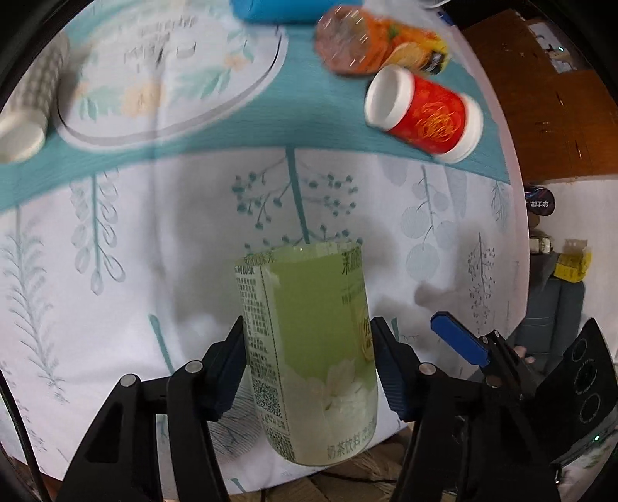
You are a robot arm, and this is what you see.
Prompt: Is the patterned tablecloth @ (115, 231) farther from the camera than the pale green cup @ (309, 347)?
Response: Yes.

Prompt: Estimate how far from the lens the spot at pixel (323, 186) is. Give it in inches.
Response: 5.9 in.

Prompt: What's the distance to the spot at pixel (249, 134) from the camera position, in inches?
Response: 5.0 in.

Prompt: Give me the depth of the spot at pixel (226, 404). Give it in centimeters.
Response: 7.1 cm.

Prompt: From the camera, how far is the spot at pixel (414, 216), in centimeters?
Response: 18.2 cm.

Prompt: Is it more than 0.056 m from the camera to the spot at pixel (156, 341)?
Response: Yes.

